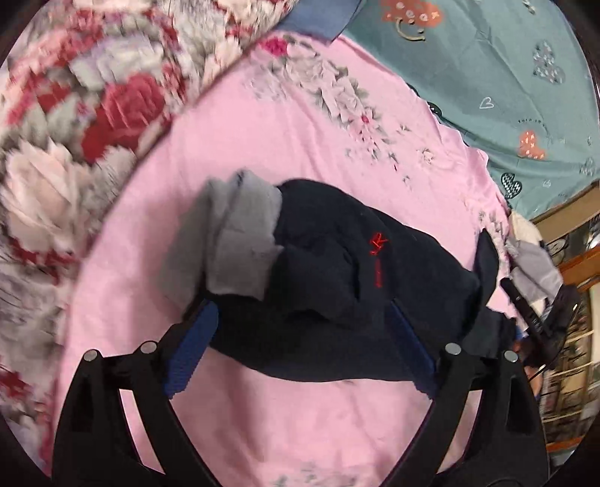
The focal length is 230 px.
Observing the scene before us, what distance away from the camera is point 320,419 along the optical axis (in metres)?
0.155

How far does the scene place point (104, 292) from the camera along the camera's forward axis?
0.120 m

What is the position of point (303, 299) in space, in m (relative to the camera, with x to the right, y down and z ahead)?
(0.003, 0.038, 0.142)

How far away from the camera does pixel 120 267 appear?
13.2 cm

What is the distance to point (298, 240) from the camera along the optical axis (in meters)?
0.172

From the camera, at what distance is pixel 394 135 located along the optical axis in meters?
0.345

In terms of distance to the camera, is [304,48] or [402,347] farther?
[304,48]

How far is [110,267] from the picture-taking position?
0.419 feet

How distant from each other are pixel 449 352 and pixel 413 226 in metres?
0.269

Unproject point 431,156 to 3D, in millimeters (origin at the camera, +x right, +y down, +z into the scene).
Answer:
(260, -161, 381)

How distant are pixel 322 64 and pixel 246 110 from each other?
0.605ft

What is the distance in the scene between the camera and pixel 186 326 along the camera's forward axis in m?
0.080

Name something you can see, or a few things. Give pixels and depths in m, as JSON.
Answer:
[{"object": "pink floral sheet", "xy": [262, 150], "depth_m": 0.225}]

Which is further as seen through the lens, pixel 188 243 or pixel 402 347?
pixel 188 243

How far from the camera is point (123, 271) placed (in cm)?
13.3

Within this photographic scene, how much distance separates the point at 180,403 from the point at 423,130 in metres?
0.578

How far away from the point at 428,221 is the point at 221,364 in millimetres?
344

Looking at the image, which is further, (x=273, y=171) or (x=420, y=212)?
(x=420, y=212)
